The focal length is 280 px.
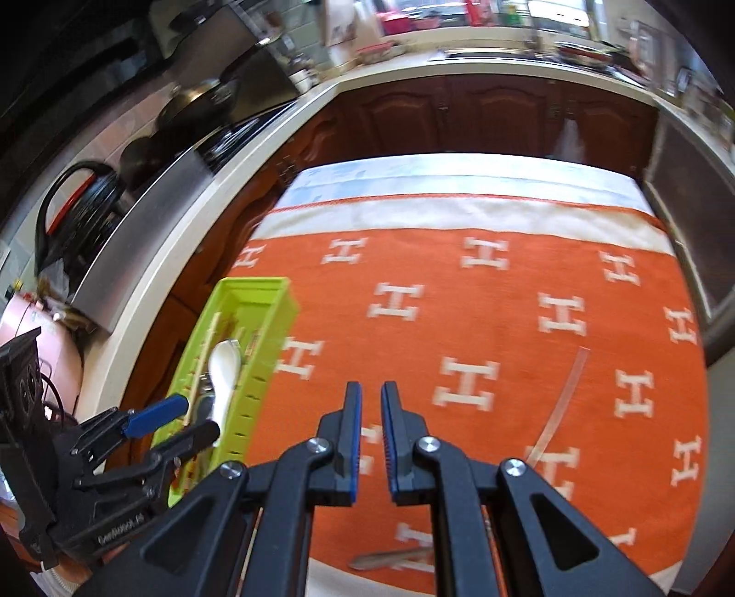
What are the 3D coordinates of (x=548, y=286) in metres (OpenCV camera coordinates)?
(0.186, -0.031, 0.247)

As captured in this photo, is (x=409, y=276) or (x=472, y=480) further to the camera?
(x=409, y=276)

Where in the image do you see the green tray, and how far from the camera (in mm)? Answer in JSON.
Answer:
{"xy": [257, 287], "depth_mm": 324}

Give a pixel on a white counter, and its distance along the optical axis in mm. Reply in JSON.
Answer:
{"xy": [193, 230], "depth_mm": 380}

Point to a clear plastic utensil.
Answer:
(565,395)

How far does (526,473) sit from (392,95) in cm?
97.7

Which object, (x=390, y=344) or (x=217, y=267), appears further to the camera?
(x=217, y=267)

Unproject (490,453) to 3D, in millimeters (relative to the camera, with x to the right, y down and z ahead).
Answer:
(98, 110, 192)

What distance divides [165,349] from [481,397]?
17.93 inches

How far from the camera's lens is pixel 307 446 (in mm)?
78

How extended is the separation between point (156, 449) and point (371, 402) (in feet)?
0.595

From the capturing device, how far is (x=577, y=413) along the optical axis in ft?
0.592

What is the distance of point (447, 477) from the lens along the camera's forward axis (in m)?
0.063

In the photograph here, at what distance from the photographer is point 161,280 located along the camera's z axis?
1.108 feet

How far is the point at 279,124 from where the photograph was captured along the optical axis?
0.529 meters

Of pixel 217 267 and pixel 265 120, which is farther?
pixel 265 120

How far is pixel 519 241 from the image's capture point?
0.285m

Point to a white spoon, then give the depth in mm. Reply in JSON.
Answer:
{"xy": [225, 368], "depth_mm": 287}

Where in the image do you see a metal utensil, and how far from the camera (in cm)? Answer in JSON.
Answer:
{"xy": [391, 558], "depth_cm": 16.5}

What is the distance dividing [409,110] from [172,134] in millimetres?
714

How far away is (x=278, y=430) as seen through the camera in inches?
10.10

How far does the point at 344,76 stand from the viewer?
2.385 feet
